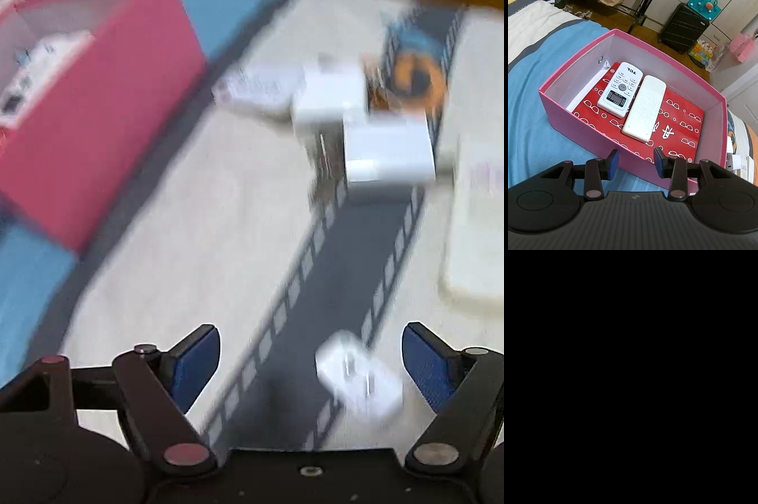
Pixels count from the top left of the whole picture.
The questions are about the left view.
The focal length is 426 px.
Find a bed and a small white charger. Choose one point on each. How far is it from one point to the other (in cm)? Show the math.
Bed: at (213, 207), depth ≈ 28.1 cm
Small white charger: at (360, 383), depth ≈ 21.3 cm
Gap across the image ≈ 13.3 cm
Depth gap = 28.1 - 21.3 = 6.8 cm
Total distance = √(gap across the image² + depth gap²) = √(13.3² + 6.8²) = 14.9 cm
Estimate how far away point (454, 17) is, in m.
0.37
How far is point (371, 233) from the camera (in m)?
0.26
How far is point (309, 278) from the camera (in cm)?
25.1
